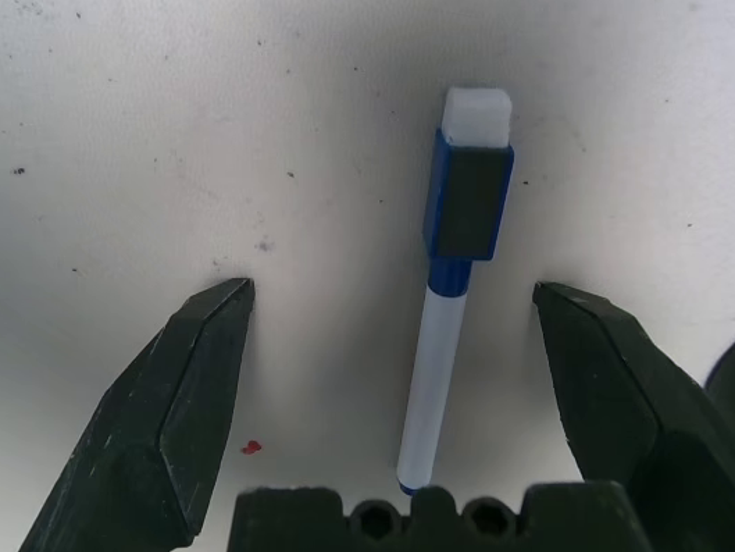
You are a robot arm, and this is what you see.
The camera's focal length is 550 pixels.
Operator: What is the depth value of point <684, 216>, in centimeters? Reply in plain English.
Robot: Measured from the camera, point <684, 216> is 12.3 cm away.
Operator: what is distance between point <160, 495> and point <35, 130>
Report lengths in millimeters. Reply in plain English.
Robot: The distance separating point <160, 495> and point <35, 130> is roughly 73 mm.
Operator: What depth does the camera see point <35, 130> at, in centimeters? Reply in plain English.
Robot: Along the camera's viewing axis, point <35, 130> is 10.2 cm out.
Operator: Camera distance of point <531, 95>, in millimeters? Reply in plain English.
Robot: In this image, the depth of point <531, 95> is roughly 105 mm.
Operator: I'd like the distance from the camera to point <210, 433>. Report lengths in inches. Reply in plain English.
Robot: The z-distance from the camera to point <210, 433> is 3.8 in.
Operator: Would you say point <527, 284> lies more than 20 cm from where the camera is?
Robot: No.
